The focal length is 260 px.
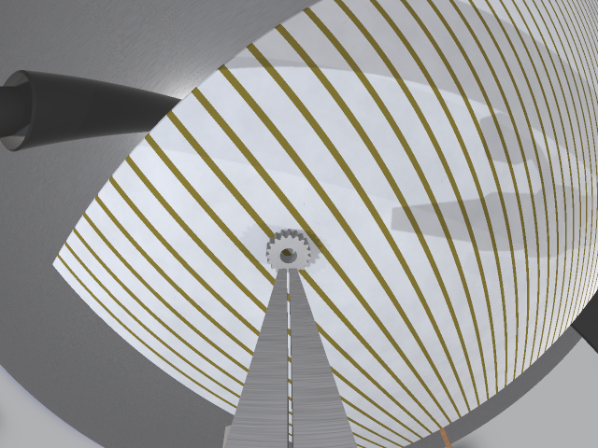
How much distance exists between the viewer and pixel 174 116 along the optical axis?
0.177 metres

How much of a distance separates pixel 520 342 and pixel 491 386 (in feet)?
0.489

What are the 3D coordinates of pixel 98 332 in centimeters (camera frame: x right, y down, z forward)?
(-117.8, 65.8, 111.9)

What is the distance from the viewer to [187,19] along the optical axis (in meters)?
0.657

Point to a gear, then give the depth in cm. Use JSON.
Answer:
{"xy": [288, 243], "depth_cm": 20.9}

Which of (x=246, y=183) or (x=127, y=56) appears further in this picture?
(x=127, y=56)

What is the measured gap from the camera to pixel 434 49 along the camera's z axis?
17.1 cm

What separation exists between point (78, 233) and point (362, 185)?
0.938 feet

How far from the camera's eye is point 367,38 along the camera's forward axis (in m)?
0.167

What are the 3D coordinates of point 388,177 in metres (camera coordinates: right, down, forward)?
(0.076, -0.039, 0.210)

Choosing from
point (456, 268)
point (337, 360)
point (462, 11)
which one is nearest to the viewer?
point (462, 11)

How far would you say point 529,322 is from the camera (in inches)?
12.72

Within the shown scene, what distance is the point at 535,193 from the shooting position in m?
0.230

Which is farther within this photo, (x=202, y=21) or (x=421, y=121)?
(x=202, y=21)

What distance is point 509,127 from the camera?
0.199 meters

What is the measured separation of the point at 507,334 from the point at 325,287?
0.375m

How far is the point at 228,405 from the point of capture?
314 mm

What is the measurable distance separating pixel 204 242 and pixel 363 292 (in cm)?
16.2
